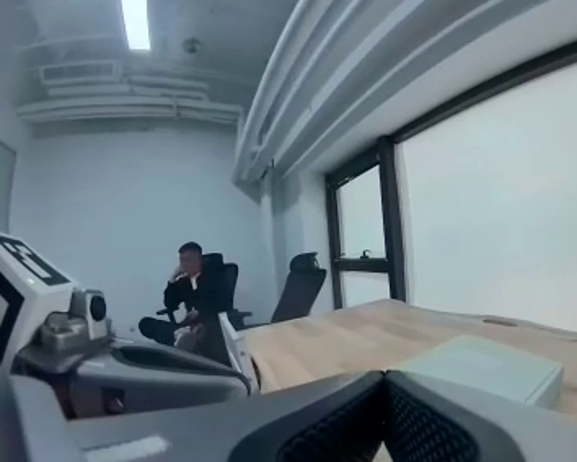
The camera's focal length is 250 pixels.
- how far point (452, 46) from point (434, 116)
(Unit: m) Return JSON.
- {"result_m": 0.46}
- I want to know how far point (289, 219) is from the camera. (Unit: m) Return JSON.
- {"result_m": 2.68}
- What is the distance between point (395, 126) and point (295, 87), measured point to point (m)? Return JSON.
- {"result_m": 0.65}
- I'm checking: point (564, 310) further than 0.2 m from the camera? Return JSON.
- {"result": true}
- Tell me how much more distant point (181, 234) is than point (434, 116). (Unit: m) Return JSON.
- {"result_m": 1.70}
- how far away is point (452, 46) from the camera in this shot
(Unit: m) Return JSON.
- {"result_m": 0.70}
- dist point (181, 234) to point (564, 310) (m)? Return JSON.
- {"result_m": 3.18}
